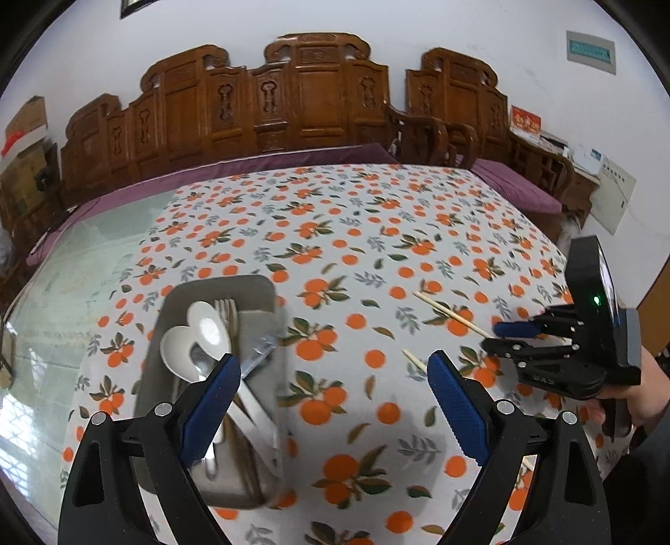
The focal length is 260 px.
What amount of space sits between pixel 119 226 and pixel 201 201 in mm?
245

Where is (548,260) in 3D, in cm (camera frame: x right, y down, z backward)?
(40.8, -4.8, -36.4)

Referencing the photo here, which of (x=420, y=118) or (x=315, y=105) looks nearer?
(x=420, y=118)

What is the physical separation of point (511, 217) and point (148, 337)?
700 millimetres

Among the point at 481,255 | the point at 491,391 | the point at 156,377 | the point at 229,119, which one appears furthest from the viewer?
the point at 229,119

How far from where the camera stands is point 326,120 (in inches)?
42.17

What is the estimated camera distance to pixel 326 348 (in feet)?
0.830

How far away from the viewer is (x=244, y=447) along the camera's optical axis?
176 millimetres

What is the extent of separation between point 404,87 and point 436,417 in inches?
57.97

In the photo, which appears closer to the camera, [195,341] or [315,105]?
[195,341]

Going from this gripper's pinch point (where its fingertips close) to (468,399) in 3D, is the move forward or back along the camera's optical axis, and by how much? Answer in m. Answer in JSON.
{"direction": "back", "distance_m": 0.054}

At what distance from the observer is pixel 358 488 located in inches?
6.16

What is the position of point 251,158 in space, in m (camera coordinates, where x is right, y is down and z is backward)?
(-0.386, -0.584, -1.043)

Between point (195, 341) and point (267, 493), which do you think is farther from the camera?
point (195, 341)

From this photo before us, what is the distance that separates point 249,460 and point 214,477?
37 mm

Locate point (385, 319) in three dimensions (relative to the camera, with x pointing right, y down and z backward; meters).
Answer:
(0.055, 0.037, -0.279)

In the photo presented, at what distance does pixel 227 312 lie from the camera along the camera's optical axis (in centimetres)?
25.5

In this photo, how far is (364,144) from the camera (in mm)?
1145

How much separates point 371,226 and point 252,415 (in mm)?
329

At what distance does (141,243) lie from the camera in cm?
39.1

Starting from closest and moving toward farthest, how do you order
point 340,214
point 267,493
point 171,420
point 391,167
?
1. point 171,420
2. point 267,493
3. point 340,214
4. point 391,167

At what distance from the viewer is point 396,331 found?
26.7 cm

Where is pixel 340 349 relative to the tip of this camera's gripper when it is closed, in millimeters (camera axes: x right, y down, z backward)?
(6, 29, -122)

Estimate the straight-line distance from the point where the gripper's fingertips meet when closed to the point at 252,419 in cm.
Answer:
11.4

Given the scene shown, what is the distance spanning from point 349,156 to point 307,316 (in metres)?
0.965

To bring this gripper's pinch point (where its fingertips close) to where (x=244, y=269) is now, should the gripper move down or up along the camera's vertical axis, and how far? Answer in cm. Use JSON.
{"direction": "up", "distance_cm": 5.6}

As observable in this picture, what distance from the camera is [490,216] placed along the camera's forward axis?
46.0 cm
